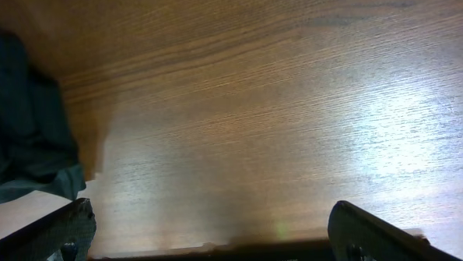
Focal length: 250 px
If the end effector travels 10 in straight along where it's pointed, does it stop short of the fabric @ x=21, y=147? No
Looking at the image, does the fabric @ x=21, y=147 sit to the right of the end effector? No
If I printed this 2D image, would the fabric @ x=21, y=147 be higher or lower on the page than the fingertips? Higher
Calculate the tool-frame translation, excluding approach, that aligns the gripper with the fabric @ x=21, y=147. 9.5 in left, 3.6 in down
